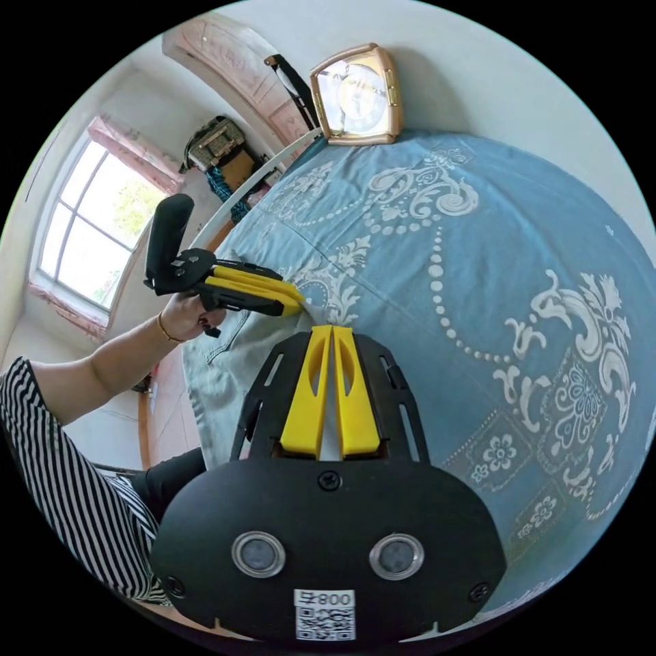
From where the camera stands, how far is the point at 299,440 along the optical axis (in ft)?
0.20

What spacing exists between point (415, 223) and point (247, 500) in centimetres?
33.1

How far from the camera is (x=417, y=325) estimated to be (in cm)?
20.0

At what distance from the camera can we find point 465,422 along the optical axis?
0.14 meters

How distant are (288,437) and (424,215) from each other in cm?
32.2

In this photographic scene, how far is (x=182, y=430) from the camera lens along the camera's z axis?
4.479 feet

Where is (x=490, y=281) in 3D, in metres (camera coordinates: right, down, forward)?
(0.183, -0.060, 0.168)

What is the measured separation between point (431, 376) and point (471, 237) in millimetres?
189

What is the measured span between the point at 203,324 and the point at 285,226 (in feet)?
1.09

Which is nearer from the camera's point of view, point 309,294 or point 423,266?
point 423,266

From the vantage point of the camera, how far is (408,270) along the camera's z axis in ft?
0.74

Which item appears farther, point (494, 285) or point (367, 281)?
point (367, 281)

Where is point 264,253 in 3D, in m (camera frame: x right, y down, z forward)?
(-0.159, -0.196, 0.421)

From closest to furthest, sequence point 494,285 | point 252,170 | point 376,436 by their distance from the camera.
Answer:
point 376,436
point 494,285
point 252,170

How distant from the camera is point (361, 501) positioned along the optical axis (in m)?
0.04

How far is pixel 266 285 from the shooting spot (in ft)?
0.64

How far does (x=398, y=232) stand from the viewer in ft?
0.83

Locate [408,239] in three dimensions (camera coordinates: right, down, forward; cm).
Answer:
(11.1, -13.6, 24.1)

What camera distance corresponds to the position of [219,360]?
0.32 meters

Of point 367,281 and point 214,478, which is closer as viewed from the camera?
point 214,478

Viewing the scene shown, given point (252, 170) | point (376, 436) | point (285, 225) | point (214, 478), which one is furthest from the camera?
point (252, 170)

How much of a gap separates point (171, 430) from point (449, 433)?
2.48 metres

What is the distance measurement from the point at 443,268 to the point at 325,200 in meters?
0.33
